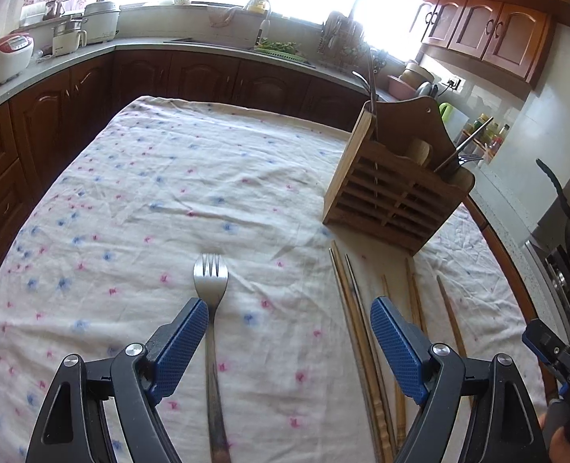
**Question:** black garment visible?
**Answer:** no

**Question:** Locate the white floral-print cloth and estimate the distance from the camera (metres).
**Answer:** (170, 195), 0.250 m

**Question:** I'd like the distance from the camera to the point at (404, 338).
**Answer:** About 0.079 m from the camera.

